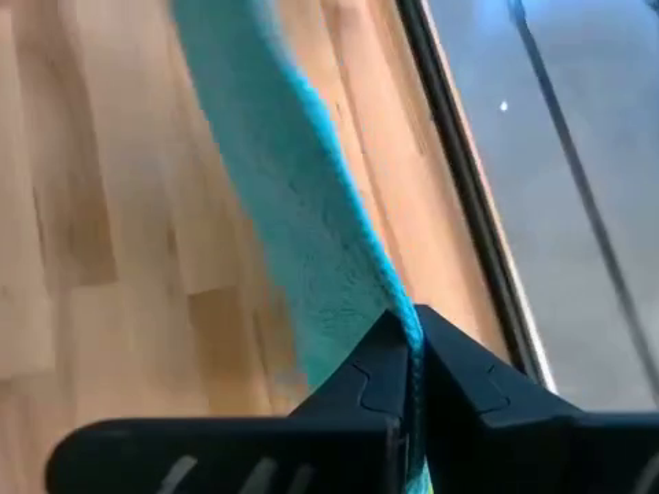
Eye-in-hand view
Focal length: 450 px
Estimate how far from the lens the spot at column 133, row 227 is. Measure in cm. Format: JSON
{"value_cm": 35.5}

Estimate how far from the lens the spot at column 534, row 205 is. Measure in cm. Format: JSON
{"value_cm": 177.2}

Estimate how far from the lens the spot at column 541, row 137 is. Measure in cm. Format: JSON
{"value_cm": 187.4}

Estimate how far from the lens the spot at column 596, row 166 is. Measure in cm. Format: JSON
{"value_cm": 191.8}

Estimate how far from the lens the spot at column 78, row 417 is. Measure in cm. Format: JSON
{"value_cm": 30.9}

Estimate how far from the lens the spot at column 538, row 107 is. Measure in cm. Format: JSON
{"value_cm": 191.0}

